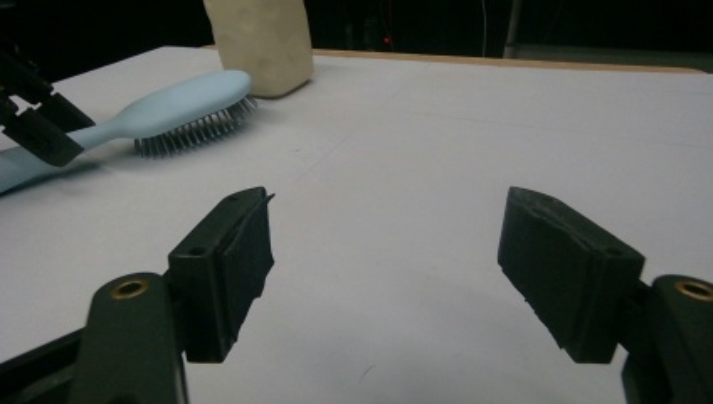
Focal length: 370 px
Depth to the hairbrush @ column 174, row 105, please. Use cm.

around 28.9 cm

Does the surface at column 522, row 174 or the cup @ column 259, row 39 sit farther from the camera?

the cup @ column 259, row 39

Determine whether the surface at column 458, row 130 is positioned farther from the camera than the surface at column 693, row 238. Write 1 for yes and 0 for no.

1

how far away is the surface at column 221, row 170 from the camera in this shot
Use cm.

around 27.7 cm

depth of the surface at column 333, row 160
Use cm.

around 27.2 cm

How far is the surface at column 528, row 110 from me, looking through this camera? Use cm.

around 31.0 cm

